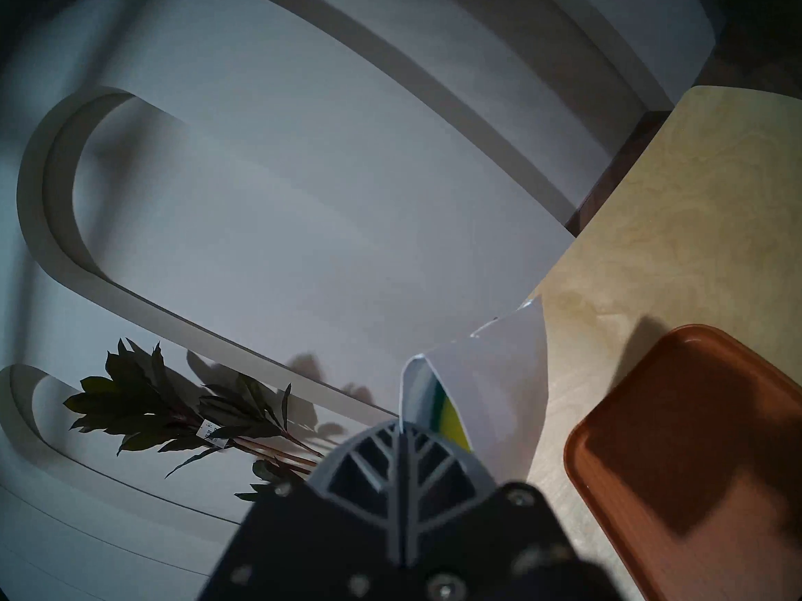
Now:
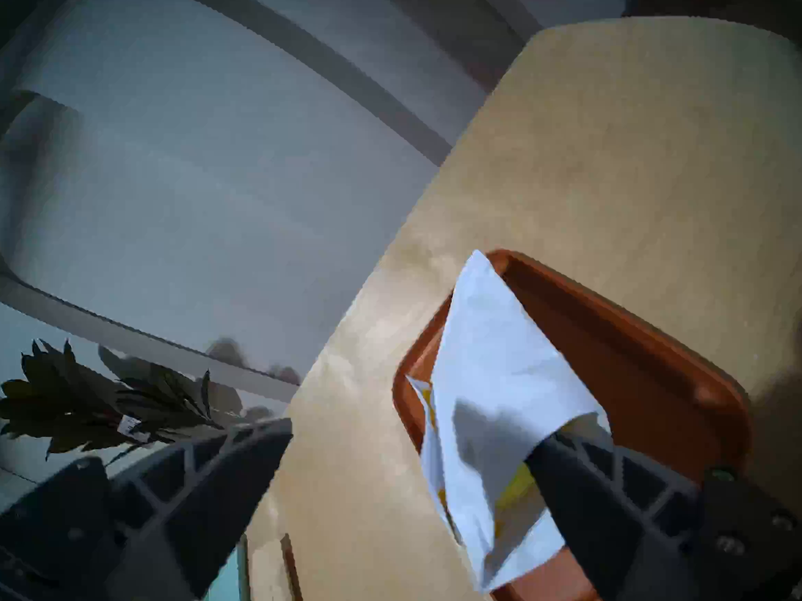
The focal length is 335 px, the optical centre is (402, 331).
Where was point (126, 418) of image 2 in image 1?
[206, 423]
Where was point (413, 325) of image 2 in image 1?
[579, 387]
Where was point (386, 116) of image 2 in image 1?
[482, 145]
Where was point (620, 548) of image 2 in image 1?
on the gripper
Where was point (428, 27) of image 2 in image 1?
[527, 57]
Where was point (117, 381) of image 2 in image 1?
[202, 386]
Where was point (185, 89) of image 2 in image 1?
[291, 110]
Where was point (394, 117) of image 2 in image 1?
[490, 147]
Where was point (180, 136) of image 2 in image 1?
[285, 157]
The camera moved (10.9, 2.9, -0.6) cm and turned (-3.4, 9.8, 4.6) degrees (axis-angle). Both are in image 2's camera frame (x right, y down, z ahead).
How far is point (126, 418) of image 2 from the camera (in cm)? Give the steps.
Same point in image 1: (206, 423)
Lens distortion: too large to triangulate
Depth ≈ 118.6 cm
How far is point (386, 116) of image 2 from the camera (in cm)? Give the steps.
Same point in image 1: (482, 145)
Lens distortion: too large to triangulate
Depth ≈ 136.5 cm
